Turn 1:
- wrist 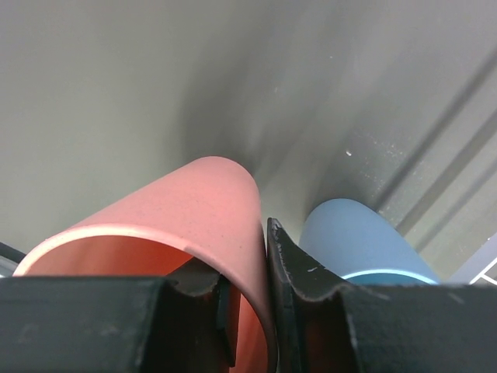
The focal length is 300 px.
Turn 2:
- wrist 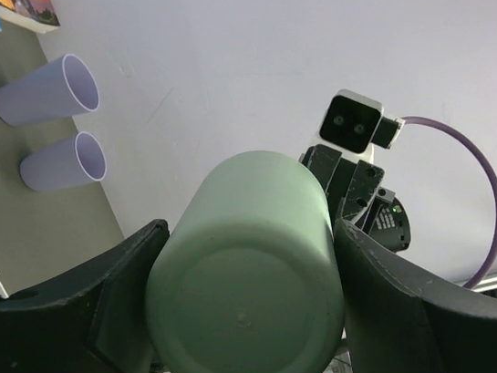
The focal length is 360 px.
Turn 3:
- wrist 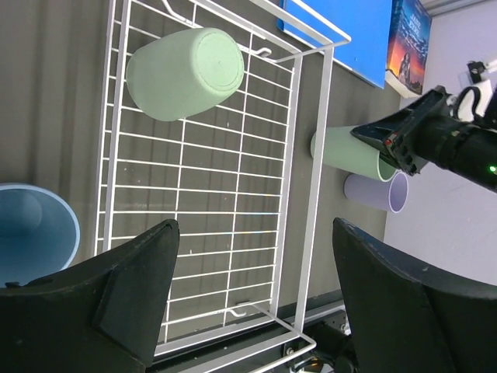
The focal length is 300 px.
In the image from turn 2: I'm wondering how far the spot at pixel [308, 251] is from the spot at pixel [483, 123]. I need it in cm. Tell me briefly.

Roughly 82cm in a straight line.

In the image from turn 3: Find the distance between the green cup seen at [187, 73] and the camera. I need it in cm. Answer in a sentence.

It's roughly 24cm from the lens.

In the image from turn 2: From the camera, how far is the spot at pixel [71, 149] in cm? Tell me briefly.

Estimated at 51cm.

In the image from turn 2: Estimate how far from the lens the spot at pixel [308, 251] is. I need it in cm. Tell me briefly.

Depth: 9cm.

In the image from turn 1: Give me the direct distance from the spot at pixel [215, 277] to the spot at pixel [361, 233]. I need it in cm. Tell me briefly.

Roughly 10cm in a straight line.

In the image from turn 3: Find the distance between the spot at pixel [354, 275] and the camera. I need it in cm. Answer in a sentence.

I'd say 11cm.

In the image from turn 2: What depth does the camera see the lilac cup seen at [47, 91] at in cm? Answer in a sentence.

It's 49cm away.

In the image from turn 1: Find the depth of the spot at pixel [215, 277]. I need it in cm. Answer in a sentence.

I'd estimate 8cm.

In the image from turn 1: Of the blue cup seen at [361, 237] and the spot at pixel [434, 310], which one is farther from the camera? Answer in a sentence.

The blue cup seen at [361, 237] is farther.

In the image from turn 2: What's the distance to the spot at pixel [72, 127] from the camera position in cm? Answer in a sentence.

The camera is 70cm from the spot at pixel [72, 127].

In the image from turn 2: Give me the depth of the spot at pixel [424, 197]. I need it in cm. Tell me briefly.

Somewhere near 79cm.

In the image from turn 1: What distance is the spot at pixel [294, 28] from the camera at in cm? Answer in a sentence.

I'd estimate 19cm.

